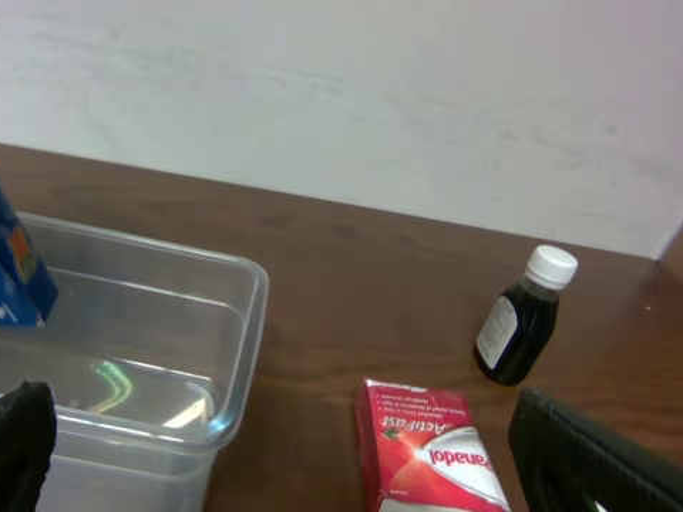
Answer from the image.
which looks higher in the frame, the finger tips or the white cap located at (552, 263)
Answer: the white cap located at (552, 263)
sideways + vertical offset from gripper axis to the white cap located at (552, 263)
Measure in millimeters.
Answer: right by 191, then down by 71
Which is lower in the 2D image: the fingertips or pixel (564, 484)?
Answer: pixel (564, 484)
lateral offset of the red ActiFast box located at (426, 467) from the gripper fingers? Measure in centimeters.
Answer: right by 7.7
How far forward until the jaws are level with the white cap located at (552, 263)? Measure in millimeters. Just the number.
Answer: 224
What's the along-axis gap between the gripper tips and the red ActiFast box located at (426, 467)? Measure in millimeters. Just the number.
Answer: 106
